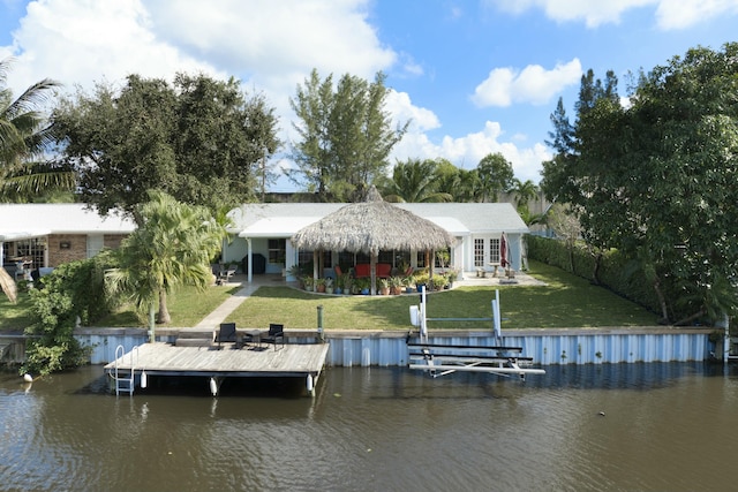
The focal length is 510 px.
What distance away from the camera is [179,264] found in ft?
47.0

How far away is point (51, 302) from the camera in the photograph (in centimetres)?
1362

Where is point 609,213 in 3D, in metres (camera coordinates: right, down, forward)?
(7.60, -1.02, 16.17)

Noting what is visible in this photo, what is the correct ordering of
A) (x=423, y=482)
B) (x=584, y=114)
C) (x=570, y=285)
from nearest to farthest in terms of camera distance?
(x=423, y=482) < (x=584, y=114) < (x=570, y=285)

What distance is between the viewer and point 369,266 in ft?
69.2

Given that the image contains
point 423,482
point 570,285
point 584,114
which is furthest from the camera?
point 570,285

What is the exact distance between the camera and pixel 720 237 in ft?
46.1

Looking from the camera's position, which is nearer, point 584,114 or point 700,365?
point 700,365

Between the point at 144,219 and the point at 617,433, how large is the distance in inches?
593

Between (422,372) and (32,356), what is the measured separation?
10.3 m

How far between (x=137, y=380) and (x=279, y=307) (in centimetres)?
572

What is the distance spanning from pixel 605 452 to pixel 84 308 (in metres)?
13.7

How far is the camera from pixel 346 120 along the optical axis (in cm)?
4300

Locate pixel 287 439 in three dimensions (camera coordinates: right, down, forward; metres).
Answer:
(-1.56, 3.71, 9.80)

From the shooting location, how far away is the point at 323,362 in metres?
13.1

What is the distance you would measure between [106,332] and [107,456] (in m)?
6.12

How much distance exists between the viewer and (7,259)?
80.7 ft

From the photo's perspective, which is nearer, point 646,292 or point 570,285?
point 646,292

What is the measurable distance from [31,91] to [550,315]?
17685 millimetres

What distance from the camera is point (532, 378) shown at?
44.0 feet

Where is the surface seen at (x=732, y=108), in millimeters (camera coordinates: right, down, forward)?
(10046, -3789, 14133)

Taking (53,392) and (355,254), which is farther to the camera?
(355,254)

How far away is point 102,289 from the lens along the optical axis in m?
15.1
